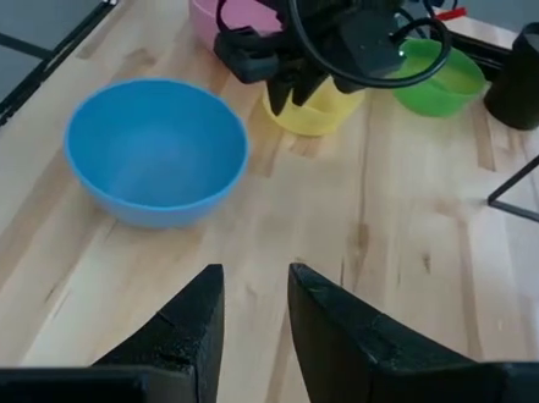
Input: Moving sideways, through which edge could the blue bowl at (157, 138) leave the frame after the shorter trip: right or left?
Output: left
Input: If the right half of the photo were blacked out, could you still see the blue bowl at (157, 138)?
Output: yes
